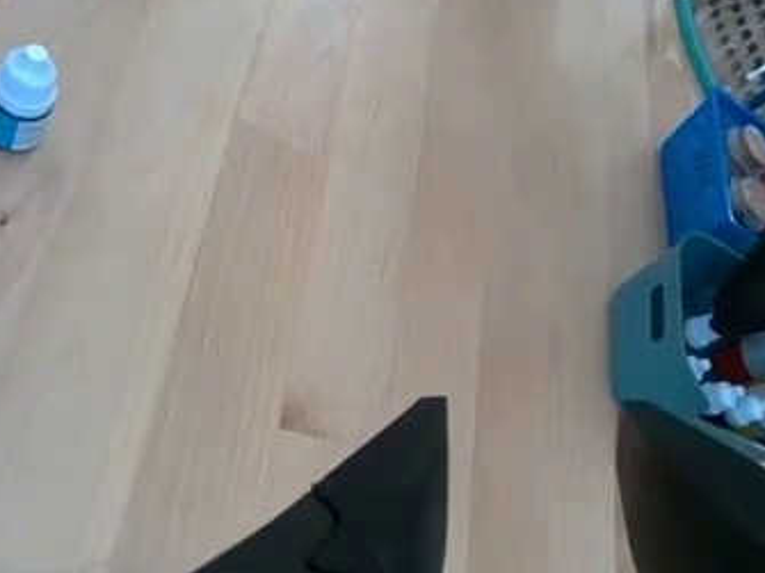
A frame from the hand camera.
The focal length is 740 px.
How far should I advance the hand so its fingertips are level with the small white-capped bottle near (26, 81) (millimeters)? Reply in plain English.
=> In the gripper's forward direction, the gap from the tips to the small white-capped bottle near (26, 81) measures 149mm.
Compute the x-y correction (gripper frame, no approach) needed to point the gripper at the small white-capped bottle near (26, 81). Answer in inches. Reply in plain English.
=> To center the small white-capped bottle near (26, 81) on the tool axis, the gripper moves 6.0in to the left and 1.6in up.
